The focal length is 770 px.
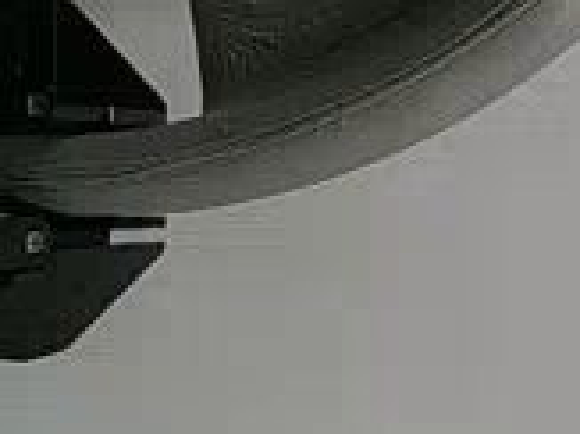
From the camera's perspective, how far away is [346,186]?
359 mm

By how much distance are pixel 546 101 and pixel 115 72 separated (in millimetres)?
237

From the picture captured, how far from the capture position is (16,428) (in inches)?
15.95

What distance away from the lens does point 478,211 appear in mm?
344

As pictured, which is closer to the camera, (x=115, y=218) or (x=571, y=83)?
(x=115, y=218)

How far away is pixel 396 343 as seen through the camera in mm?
357

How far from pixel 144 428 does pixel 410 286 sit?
5.60 inches

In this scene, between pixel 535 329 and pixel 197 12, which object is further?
pixel 535 329

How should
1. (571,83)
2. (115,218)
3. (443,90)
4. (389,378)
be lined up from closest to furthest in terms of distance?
(443,90) < (115,218) < (571,83) < (389,378)

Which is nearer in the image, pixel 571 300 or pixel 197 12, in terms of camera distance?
pixel 197 12

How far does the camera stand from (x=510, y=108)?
1.105 ft

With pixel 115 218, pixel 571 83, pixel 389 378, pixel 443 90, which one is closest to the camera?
pixel 443 90

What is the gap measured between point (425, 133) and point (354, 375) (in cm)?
25.4

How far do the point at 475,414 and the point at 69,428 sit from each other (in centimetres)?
19.1

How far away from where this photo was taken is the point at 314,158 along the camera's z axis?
12.7 cm

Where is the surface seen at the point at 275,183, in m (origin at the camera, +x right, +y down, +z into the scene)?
(-0.002, -0.006, 0.132)

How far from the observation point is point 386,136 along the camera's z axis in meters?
0.124

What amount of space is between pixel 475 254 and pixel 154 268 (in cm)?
15.0

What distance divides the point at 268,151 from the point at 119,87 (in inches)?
1.51

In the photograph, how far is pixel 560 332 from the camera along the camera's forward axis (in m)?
0.337

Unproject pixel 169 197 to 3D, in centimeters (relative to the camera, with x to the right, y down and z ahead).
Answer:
(-1.9, -0.3, 13.5)

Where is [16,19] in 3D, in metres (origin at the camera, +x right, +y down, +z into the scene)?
(-0.042, -0.032, 0.134)

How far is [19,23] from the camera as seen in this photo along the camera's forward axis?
0.134m
